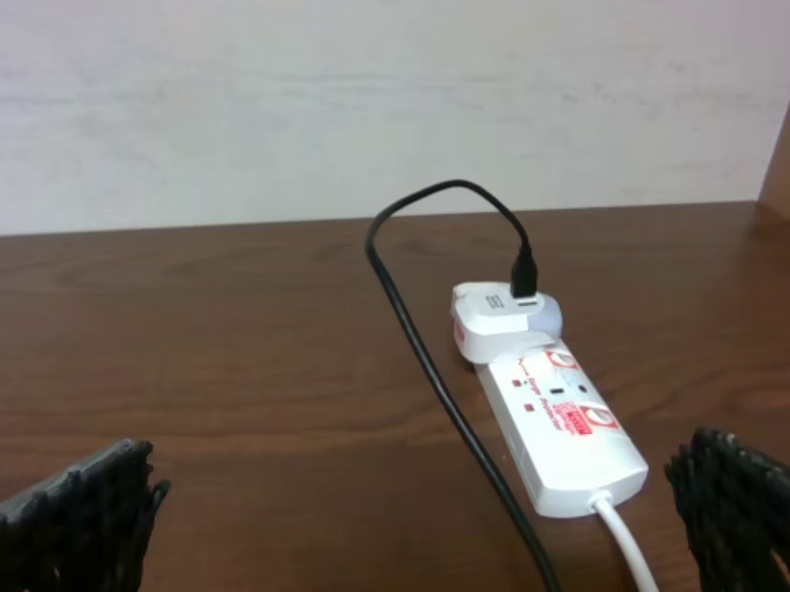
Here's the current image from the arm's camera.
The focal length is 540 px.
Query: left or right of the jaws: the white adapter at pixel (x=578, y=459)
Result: right
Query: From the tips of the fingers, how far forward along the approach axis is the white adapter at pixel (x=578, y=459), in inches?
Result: 5.9
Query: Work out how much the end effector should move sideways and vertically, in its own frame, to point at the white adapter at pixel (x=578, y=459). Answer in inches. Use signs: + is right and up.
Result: [3.7, -5.0]
